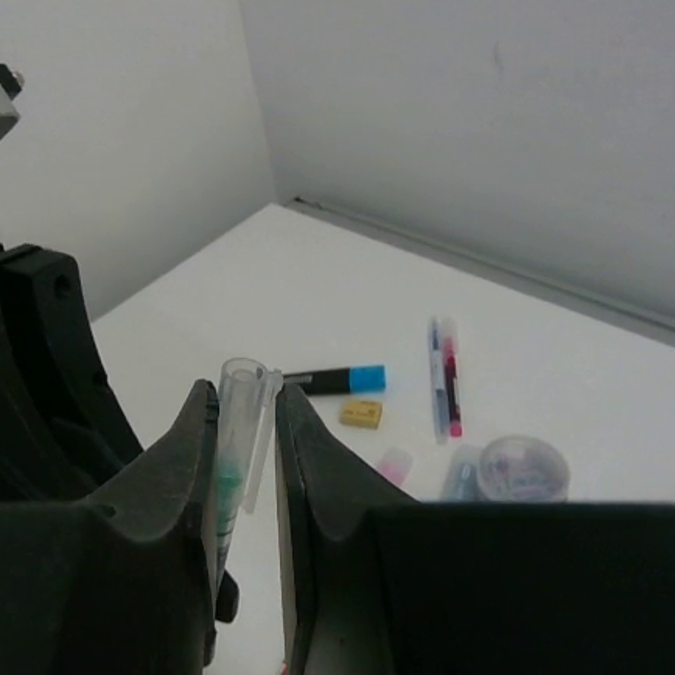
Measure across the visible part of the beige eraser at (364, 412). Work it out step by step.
Actual size ≈ 3.3 cm
Edge pixels: (342, 410), (380, 415)
Size in pixels = √((380 − 342)² + (415 − 410)²) = 38 px
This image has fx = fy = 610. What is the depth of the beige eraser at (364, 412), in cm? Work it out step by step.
Depth = focal length × actual size ÷ size in pixels = 610 × 3.3 ÷ 38 = 53.0 cm
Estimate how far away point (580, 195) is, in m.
0.599
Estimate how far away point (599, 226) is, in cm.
60.2
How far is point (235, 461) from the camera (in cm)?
13.4
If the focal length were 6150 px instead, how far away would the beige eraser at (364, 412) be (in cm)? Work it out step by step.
Depth = focal length × actual size ÷ size in pixels = 6150 × 3.3 ÷ 38 = 534.1 cm
